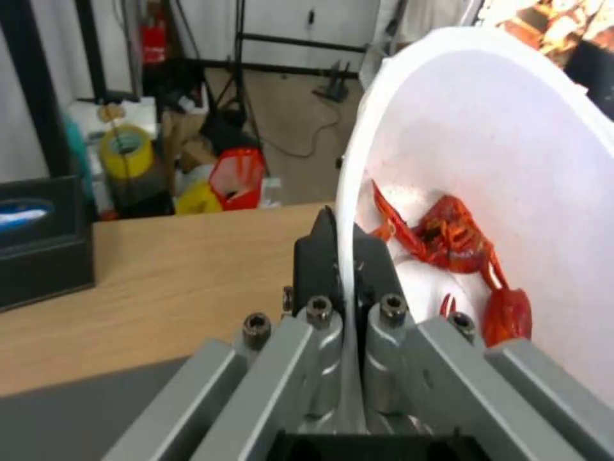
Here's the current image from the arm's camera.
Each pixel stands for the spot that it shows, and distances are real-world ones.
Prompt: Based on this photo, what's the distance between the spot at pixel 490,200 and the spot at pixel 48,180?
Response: About 64.1 cm.

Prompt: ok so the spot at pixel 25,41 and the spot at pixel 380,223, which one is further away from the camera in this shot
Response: The spot at pixel 25,41.

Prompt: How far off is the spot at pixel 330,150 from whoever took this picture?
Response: About 237.4 cm.

